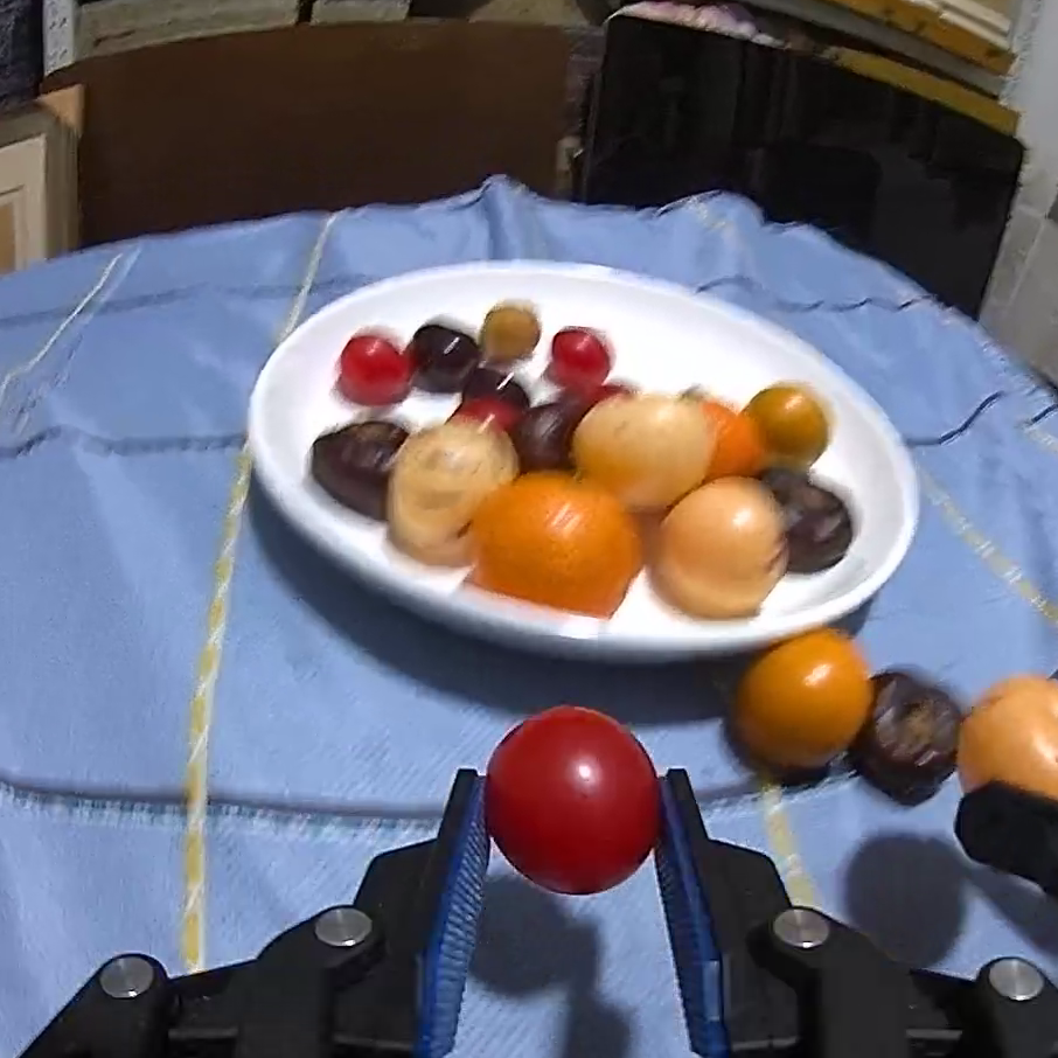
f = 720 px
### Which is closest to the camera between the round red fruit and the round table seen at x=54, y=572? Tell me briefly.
The closer one is the round red fruit.

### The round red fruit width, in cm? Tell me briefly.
2.8 cm wide.

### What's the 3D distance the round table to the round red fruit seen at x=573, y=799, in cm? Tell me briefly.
Looks like 21.4 cm.

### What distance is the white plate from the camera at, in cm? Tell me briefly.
It's roughly 18.9 cm from the lens.

